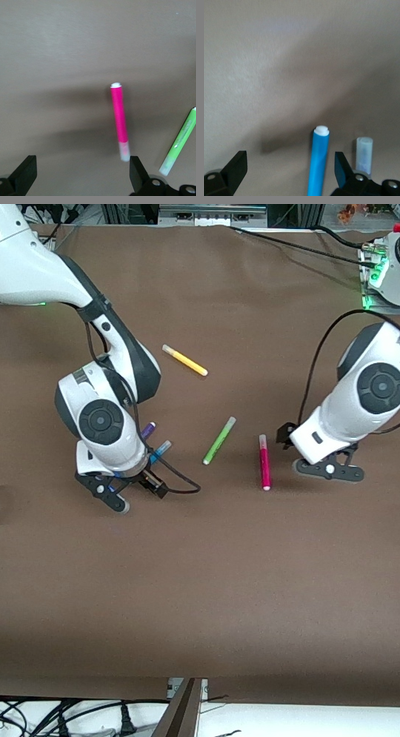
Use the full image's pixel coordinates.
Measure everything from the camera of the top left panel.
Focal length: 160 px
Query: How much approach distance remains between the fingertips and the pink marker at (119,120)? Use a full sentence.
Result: The approach depth from the fingertips to the pink marker at (119,120) is about 8.6cm.
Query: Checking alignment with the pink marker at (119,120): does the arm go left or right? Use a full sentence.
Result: To bring the tool in line with the pink marker at (119,120), nudge it right.
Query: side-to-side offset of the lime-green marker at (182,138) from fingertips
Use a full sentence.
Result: Seen from the wrist camera, the lime-green marker at (182,138) is offset from the fingertips by 16.3cm to the right.
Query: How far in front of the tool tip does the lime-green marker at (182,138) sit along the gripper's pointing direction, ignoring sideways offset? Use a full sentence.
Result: The remaining forward travel before the fingers are even with the lime-green marker at (182,138) is 10.5cm.
